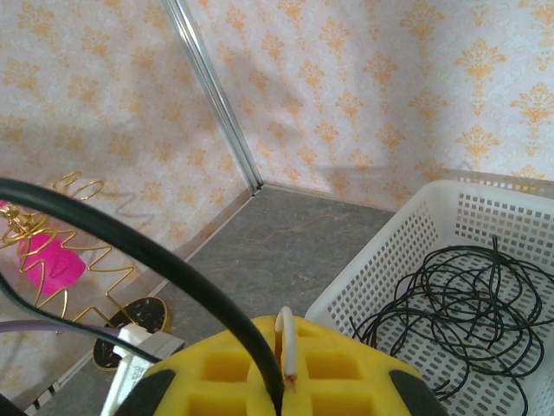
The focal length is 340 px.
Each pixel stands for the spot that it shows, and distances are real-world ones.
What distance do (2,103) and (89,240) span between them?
0.928 feet

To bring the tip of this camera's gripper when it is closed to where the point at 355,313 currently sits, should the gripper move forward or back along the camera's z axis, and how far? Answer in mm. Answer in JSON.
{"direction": "forward", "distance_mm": 394}

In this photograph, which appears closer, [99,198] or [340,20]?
[340,20]

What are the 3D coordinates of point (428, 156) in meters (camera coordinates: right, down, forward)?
(0.258, -0.085, 0.587)

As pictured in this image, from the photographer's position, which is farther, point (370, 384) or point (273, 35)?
point (273, 35)

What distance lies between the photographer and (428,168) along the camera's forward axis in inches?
23.76

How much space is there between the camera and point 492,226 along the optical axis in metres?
0.517

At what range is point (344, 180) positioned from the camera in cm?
76.2

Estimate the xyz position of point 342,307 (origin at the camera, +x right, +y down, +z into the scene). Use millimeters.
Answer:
(86, 142, 470)

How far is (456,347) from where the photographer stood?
441mm

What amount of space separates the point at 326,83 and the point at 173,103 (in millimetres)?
360

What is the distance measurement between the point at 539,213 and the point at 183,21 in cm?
74.9

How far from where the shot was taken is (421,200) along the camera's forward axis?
54.2 cm

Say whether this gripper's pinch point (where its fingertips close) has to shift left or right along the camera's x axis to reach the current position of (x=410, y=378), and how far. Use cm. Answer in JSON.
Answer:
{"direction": "right", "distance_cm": 2.3}

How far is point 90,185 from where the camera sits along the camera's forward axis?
0.676m

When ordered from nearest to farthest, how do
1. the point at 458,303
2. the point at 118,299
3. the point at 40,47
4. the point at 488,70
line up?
the point at 488,70 < the point at 458,303 < the point at 40,47 < the point at 118,299

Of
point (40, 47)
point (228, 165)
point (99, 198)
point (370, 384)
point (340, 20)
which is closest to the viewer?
point (370, 384)

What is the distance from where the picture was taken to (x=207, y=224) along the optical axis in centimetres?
90.6

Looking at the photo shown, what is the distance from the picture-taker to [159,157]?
773 millimetres

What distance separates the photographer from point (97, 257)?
712 millimetres

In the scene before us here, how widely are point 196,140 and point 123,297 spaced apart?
0.404 m

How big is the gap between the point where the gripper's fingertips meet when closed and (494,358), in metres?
0.440

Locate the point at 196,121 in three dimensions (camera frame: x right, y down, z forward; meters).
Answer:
(-0.204, -0.203, 0.824)

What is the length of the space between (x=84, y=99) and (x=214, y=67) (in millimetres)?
294

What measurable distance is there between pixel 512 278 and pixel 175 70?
75.6 centimetres

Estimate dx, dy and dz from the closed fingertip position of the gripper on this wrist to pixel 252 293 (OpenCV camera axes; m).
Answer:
(-0.054, 0.132, 0.550)

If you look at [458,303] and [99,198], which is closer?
[458,303]
